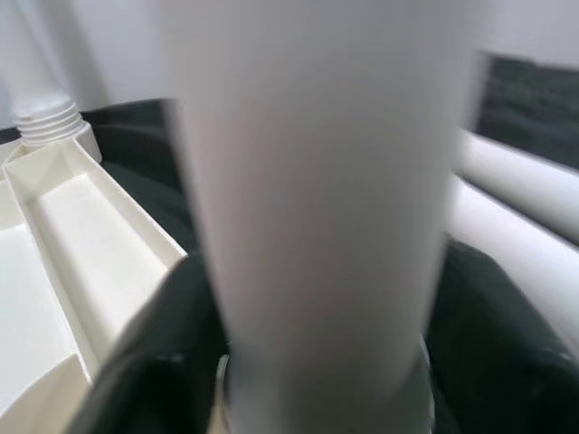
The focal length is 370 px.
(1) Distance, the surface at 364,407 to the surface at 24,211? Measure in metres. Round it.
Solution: 0.32 m.
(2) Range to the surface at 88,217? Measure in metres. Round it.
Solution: 0.29 m.
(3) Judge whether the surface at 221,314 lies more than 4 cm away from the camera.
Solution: Yes.
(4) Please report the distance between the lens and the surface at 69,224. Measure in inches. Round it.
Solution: 11 in.
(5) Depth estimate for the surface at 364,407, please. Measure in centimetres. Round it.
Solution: 6 cm.
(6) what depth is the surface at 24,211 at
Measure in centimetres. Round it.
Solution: 29 cm.
